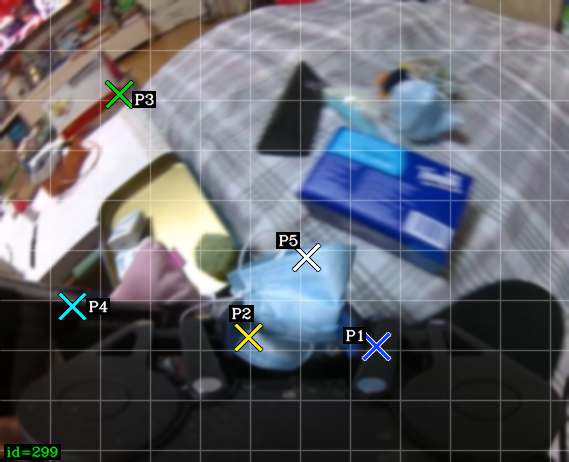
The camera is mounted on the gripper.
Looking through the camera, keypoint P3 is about 0.70 m away.
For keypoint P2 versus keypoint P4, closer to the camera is keypoint P4.
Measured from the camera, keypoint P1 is 0.07 m away.
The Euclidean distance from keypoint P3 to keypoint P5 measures 0.90 m.
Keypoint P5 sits 0.13 m from the camera.
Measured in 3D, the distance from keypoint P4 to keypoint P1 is 0.12 m.
